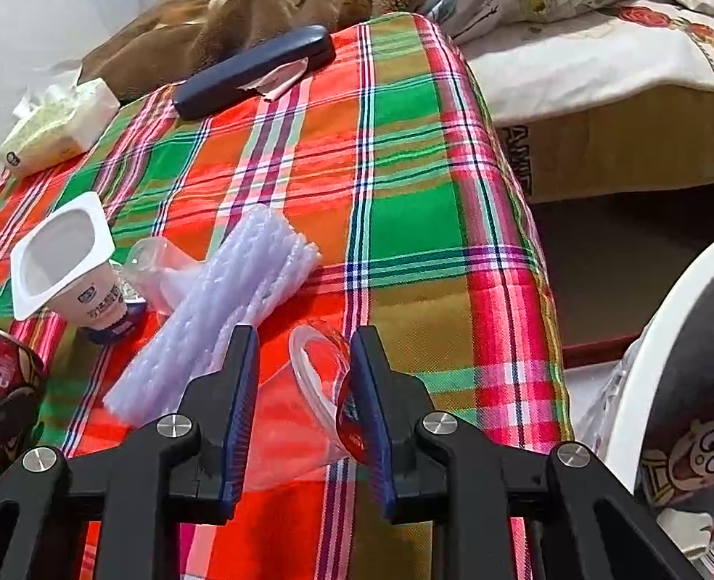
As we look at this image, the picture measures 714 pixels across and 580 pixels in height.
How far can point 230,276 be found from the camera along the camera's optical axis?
0.178 m

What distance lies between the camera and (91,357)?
0.690ft

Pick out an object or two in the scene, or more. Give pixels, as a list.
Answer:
- clear plastic cup (301, 402)
- white trash bin (680, 299)

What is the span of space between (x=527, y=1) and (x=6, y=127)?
144.7 cm

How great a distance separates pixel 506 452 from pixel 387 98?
25.4 cm

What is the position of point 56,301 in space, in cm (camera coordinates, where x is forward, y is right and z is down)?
(17.1, -13.6, 1.0)

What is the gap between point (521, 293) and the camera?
16.9cm

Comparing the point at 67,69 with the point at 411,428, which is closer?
the point at 411,428

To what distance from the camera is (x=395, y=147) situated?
245 millimetres

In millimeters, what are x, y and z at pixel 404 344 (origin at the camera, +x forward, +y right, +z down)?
(171, 18, 21)

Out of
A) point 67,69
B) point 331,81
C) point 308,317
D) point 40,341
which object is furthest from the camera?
point 67,69

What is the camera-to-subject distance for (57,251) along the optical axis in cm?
19.2

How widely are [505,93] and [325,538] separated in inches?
18.64

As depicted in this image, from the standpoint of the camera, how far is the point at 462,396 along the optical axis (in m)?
0.152

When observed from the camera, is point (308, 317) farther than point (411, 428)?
Yes

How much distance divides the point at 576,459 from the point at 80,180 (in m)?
0.416

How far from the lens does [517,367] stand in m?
0.152

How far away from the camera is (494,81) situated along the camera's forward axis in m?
0.460
